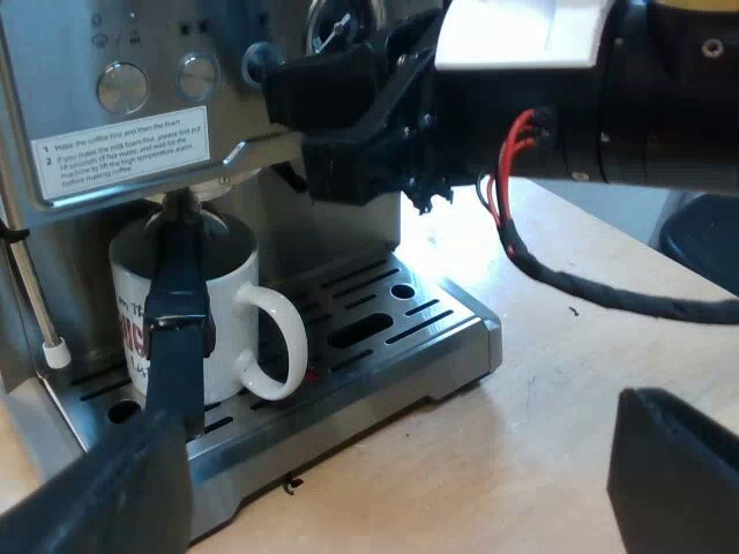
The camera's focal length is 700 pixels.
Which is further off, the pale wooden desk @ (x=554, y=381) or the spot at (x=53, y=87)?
The pale wooden desk @ (x=554, y=381)
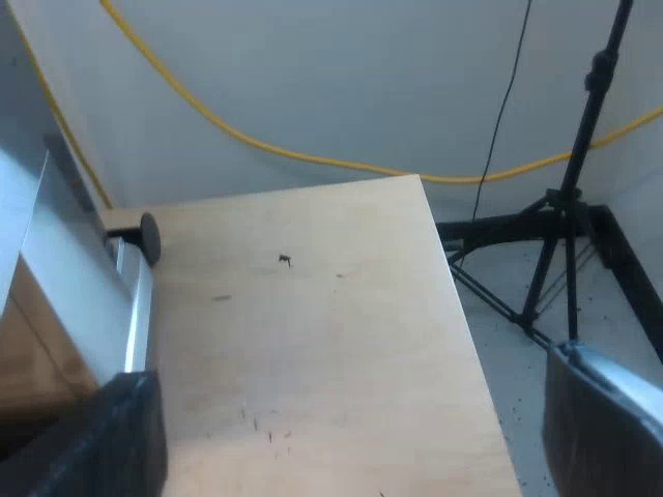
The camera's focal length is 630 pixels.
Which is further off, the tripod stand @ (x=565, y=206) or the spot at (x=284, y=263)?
The tripod stand @ (x=565, y=206)
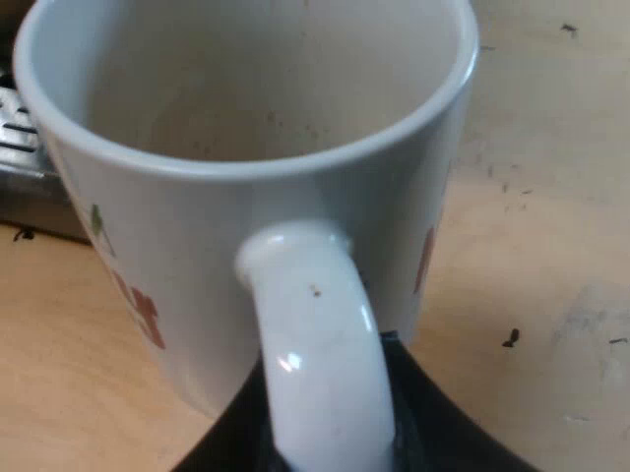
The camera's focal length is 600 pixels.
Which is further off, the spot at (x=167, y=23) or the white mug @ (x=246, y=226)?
The spot at (x=167, y=23)
